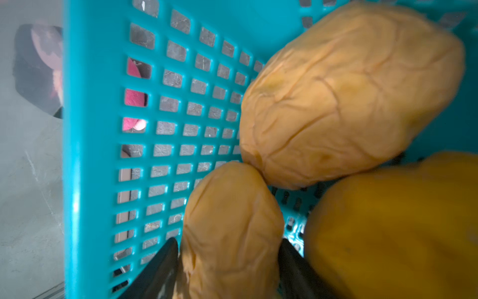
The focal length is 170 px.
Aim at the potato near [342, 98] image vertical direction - up
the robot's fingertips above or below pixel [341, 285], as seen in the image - above
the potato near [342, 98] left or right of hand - right
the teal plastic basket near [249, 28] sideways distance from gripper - 9 millimetres right
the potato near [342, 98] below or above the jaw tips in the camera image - above
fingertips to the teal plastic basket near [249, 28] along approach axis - 40 millimetres
